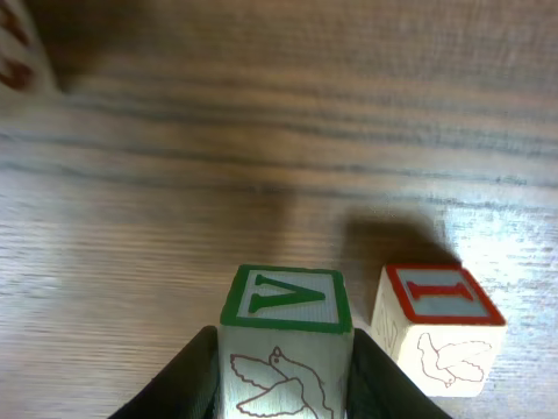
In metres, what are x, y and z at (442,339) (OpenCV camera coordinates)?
(0.047, 0.038, 0.109)

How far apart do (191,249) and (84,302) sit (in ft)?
0.159

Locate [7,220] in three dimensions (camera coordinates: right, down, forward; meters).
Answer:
(-0.091, 0.004, 0.126)

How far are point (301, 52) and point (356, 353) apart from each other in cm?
7.7

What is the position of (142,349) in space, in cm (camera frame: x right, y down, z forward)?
(-5.5, 5.6, 15.2)

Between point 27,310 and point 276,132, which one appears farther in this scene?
point 27,310

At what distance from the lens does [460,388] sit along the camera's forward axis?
0.118 meters

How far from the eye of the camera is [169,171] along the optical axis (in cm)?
11.8

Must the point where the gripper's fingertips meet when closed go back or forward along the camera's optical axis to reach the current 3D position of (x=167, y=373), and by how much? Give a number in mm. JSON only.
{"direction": "back", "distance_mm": 26}

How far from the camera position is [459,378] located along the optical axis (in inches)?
4.57

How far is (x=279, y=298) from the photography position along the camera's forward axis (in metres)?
0.096

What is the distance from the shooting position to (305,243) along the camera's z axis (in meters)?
0.129

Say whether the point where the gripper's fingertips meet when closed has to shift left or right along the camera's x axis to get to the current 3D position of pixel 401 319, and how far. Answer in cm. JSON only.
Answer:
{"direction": "right", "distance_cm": 3.6}

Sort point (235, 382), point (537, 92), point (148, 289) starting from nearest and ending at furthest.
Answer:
point (235, 382)
point (537, 92)
point (148, 289)

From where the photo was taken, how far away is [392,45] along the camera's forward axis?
101 mm

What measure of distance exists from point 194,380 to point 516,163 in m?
0.111

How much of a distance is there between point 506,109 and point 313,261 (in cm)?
7.6

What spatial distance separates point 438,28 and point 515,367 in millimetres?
139

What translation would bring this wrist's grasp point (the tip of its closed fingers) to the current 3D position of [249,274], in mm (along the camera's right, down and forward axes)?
(-9, -16, 12)

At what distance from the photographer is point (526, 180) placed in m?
0.119

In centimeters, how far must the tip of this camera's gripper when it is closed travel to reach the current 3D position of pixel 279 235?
4.2

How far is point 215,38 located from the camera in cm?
10.1

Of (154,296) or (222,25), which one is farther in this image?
(154,296)

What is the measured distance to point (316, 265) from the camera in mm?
133

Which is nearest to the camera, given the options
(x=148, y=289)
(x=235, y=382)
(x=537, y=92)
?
(x=235, y=382)

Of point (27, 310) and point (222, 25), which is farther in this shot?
point (27, 310)

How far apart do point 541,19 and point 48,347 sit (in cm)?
20.1
